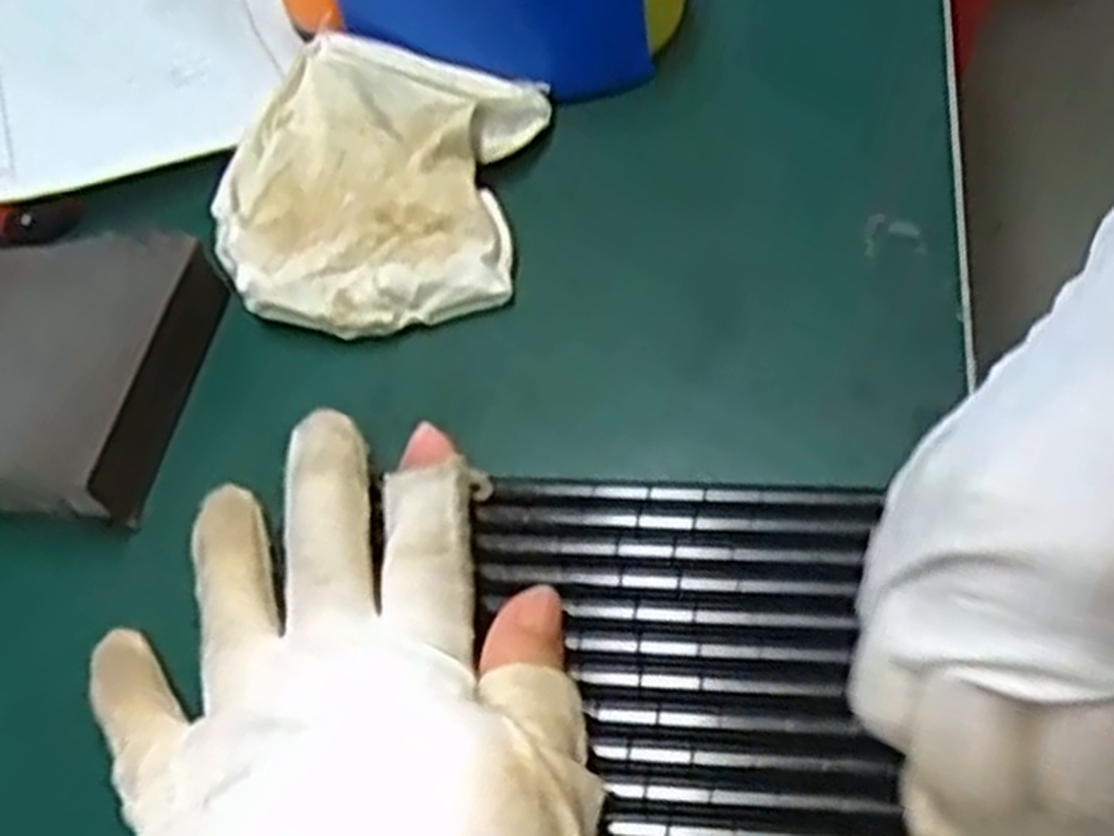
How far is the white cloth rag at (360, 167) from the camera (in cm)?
35.1
